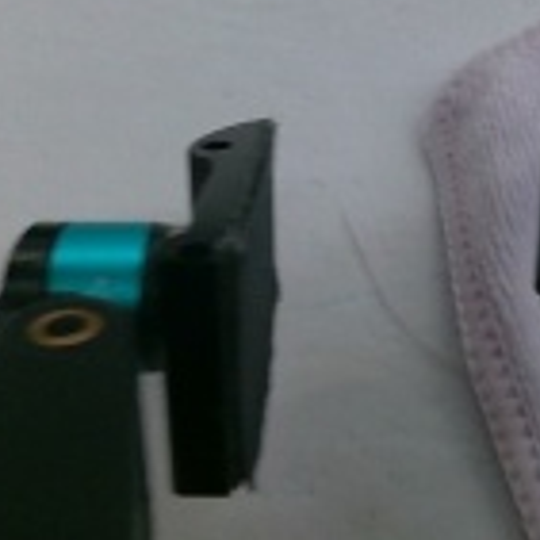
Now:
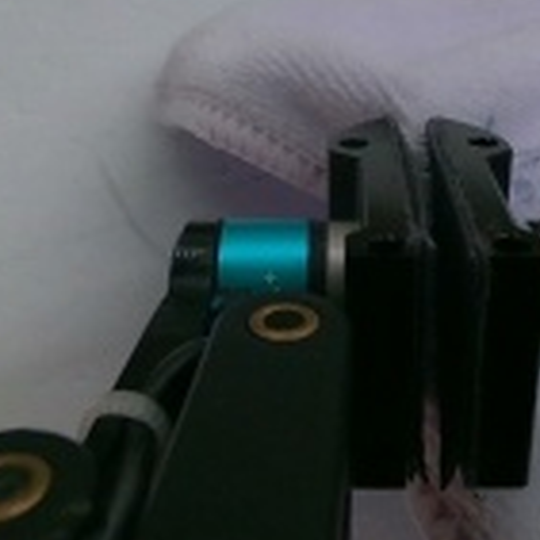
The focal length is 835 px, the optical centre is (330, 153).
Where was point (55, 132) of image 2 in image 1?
[291, 171]
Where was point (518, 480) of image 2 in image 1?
on the gripper
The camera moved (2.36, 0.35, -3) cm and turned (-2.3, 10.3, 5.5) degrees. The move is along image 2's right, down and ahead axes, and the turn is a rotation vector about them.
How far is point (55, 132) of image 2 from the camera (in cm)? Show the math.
Match in image 1: (291, 171)
Lens distortion: small
Without the rotation = (291, 171) rotated by (2.3, -10.3, -5.5) degrees = (138, 149)
Parallax in x = 138 - 55 = 83 px
Pixels from centre = 138 - 330 = -192 px
Depth = (focal length * move right - pixels from centre * move ahead) / parallax = (835 * 2.36 - (-192) * (-3)) / 83 = (1970.6 - 576) / 83 = 1394.6 / 83 = 16.8 cm
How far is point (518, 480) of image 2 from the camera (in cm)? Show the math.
Match in image 1: it moves with the camera, so can't triangulate
Depth: about 8.2 cm
